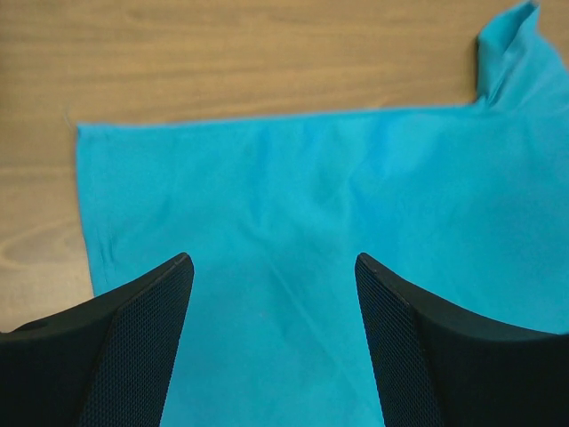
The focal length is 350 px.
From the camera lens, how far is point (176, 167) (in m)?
0.257

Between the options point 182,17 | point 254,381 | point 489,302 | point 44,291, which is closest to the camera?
point 44,291

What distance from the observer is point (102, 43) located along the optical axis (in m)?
0.257

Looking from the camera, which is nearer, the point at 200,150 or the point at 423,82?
the point at 200,150

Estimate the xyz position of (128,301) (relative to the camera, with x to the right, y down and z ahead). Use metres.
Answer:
(-0.042, 0.022, 0.093)

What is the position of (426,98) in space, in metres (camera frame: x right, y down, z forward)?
(0.138, -0.118, 0.342)

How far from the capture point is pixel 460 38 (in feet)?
1.215

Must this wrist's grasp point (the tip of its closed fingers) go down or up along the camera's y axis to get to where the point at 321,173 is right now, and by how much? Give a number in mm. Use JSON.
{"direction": "up", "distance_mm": 55}

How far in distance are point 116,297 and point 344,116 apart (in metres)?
0.259

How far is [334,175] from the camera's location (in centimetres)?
29.5

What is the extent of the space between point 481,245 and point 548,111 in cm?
19.5

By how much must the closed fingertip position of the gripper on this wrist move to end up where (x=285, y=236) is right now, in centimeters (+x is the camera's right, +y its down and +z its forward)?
(0.6, -0.4, 12.3)

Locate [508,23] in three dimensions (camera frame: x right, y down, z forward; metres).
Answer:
(0.249, -0.219, 0.388)

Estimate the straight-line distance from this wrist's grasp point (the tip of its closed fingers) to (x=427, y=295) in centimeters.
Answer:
7.0

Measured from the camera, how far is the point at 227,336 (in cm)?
24.7

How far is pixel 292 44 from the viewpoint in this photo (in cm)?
30.6

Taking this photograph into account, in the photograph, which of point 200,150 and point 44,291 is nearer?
point 44,291

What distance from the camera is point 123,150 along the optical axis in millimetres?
248

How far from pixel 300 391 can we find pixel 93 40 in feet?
0.989

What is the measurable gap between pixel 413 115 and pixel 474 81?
9.7 centimetres

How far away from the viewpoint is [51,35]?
0.810 feet

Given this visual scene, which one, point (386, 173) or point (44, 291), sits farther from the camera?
point (386, 173)

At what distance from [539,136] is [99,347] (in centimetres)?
45.7

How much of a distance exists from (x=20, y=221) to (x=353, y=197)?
24.1 centimetres

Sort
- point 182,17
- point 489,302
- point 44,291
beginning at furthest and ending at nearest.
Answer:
point 489,302 > point 182,17 > point 44,291

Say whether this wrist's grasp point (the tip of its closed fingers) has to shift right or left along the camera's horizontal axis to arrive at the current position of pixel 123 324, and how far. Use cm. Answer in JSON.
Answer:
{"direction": "left", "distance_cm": 3.5}

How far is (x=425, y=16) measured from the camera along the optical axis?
0.360 m
